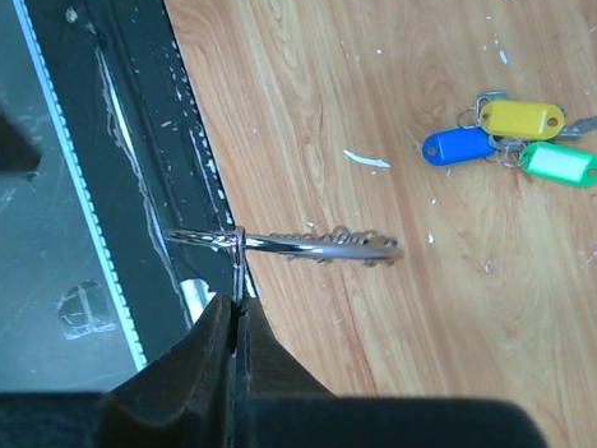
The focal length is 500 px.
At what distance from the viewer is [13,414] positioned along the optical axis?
0.031 meters

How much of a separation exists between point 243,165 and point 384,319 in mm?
158

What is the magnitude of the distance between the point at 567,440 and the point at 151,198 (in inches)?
14.07

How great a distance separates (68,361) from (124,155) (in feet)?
0.674

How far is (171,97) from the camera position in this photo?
0.389 meters

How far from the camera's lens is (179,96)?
387 mm

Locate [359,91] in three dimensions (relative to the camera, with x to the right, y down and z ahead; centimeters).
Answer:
(4.2, -9.3, 35.6)

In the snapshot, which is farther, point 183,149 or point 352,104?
point 183,149

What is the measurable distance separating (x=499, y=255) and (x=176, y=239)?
0.242 meters

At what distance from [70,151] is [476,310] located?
34.8cm

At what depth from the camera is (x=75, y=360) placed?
44.3 centimetres

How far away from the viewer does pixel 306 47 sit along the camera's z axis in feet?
1.182

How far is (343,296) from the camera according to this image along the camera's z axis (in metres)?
0.378

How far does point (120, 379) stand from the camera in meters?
0.434

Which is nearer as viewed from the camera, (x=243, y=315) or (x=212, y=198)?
(x=243, y=315)

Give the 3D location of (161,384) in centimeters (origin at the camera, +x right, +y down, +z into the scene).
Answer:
(-2.3, 2.7, 7.9)

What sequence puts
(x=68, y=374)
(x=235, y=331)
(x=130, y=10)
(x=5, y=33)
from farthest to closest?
(x=68, y=374)
(x=5, y=33)
(x=130, y=10)
(x=235, y=331)

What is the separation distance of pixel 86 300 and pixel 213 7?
0.887ft

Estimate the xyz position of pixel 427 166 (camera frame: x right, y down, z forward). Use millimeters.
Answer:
(88, -39, 352)

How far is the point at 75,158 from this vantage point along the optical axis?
1.356 ft

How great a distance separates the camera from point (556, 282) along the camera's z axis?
343 mm

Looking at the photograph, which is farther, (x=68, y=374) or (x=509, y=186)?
(x=68, y=374)

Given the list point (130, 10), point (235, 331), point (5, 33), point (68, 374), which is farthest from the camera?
point (68, 374)
